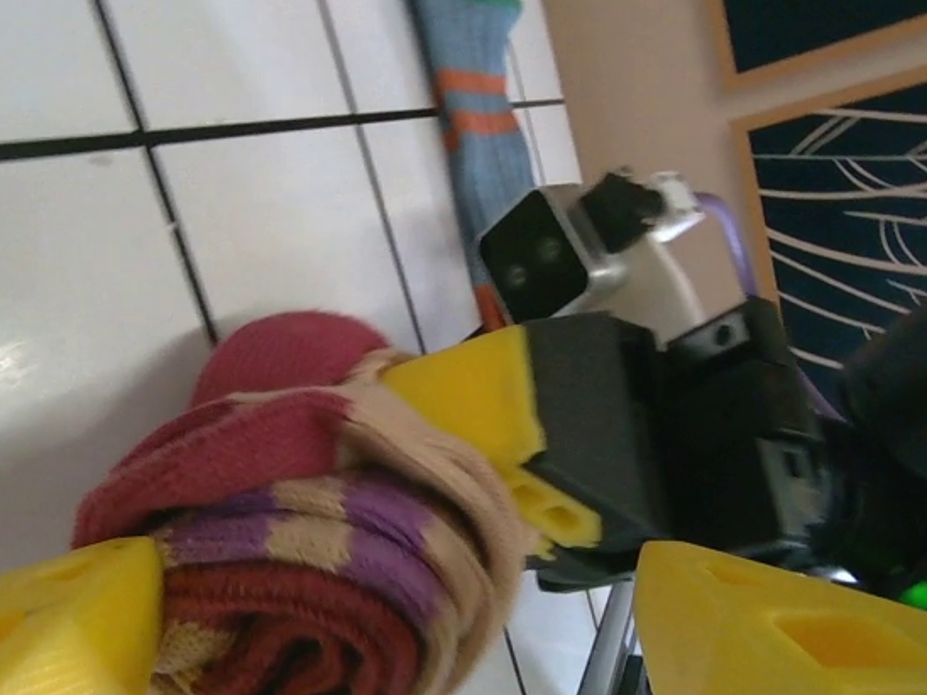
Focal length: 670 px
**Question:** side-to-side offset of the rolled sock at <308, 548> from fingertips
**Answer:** For the fingers to line up with the rolled sock at <308, 548>, the hand should shift 0.5 inches left.

